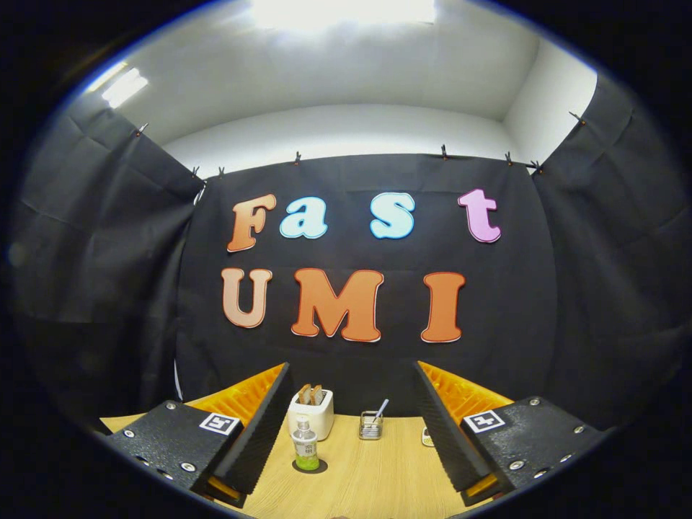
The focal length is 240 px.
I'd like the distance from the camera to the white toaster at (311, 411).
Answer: 53.7 cm
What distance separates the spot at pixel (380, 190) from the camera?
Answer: 99.8 cm
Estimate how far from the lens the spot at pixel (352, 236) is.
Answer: 93.9 cm
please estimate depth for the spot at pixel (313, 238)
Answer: 97.8 cm
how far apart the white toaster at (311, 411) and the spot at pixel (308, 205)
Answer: 93.2 cm
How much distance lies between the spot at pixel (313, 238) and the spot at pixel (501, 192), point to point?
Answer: 89.9 cm
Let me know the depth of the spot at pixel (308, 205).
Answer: 104.9 cm
